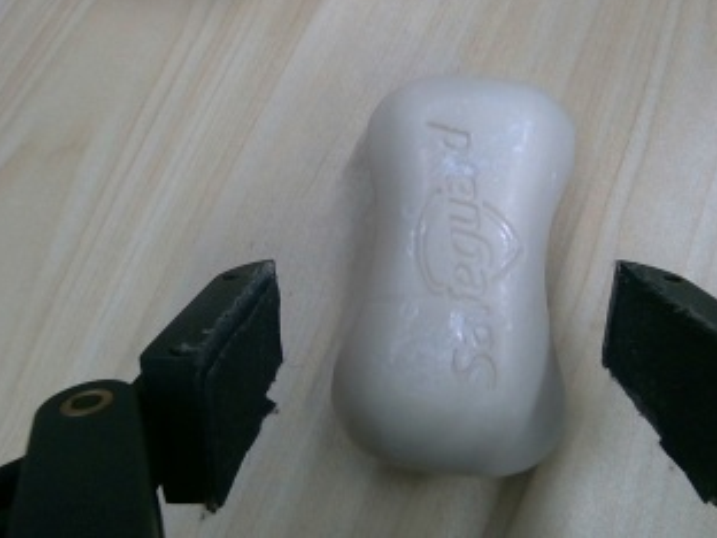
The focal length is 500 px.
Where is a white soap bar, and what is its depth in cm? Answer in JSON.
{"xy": [444, 380], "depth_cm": 10.0}
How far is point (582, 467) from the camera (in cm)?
12.3
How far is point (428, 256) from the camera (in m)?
0.106
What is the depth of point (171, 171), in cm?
15.0
